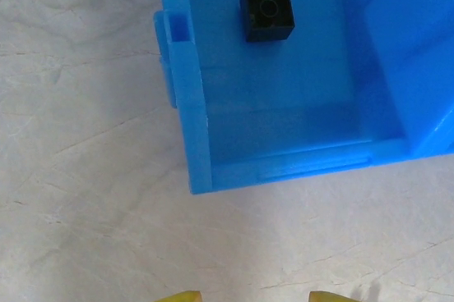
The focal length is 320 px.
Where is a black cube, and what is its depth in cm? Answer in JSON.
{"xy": [267, 13], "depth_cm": 22.5}
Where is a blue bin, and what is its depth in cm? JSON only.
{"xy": [384, 75], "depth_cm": 22.3}
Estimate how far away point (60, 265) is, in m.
0.22
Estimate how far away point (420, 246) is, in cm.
27.2
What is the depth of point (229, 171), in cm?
18.5
